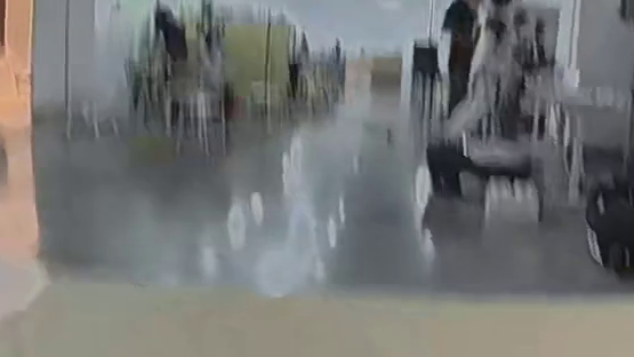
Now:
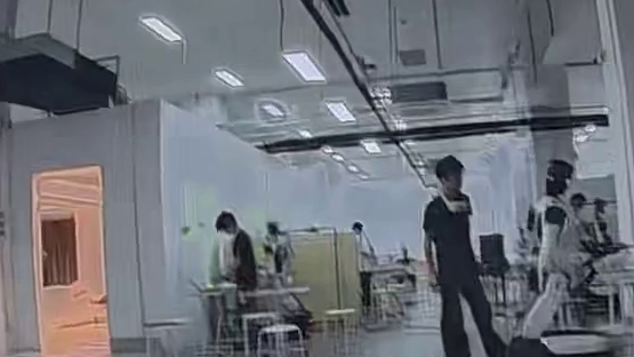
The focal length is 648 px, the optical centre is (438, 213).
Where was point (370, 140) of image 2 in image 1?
out of view
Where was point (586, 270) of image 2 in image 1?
[517, 84]
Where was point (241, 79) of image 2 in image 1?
out of view
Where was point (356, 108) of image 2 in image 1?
out of view
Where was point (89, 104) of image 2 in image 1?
out of view
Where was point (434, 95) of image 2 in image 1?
out of view
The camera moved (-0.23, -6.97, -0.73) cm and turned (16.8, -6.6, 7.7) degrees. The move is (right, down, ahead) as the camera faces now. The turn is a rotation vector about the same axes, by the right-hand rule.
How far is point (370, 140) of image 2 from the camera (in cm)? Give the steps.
Match in image 1: out of view, so can't triangulate
Estimated depth ~ 771.9 cm
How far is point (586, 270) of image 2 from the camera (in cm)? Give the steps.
Match in image 1: (517, 84)
Lens distortion: small
With the camera's turn undone = (517, 84) rotated by (-16.8, 6.6, -7.7) degrees = (587, 260)
Shift in y = 260 - 270 = -10 px
Pixels from centre = 260 - 213 = 47 px
Depth = (focal length * move down - pixels from centre * move ahead) / shift = (648 * (-6.97) - 47 * (-0.73)) / (-10) = (-4516.56 - (-34.31)) / (-10) = -4482.25 / (-10) = 448.2 cm
